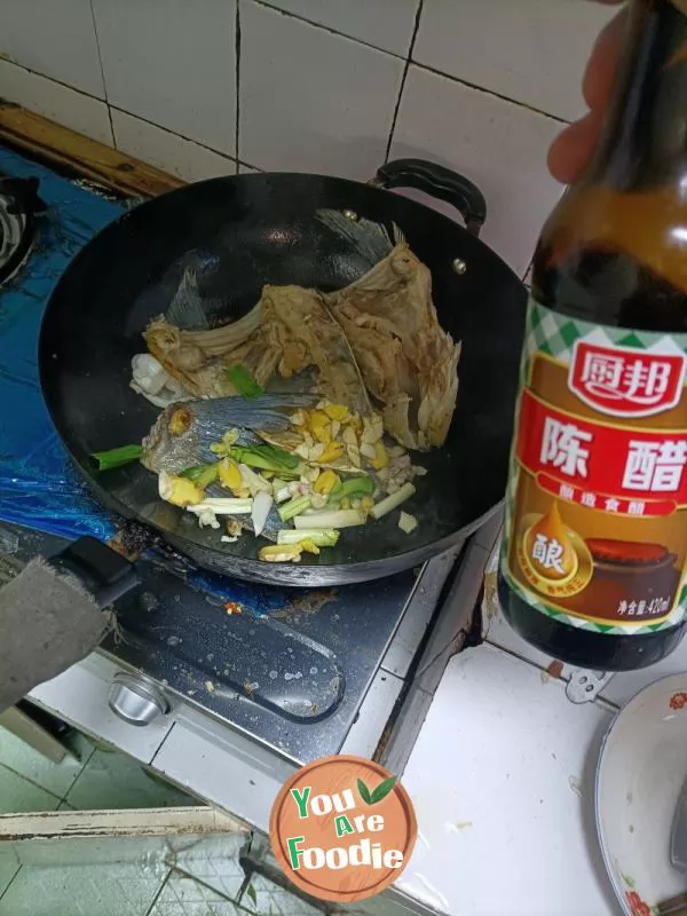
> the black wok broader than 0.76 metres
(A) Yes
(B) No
B
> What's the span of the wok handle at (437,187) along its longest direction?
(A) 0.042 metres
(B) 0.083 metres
B
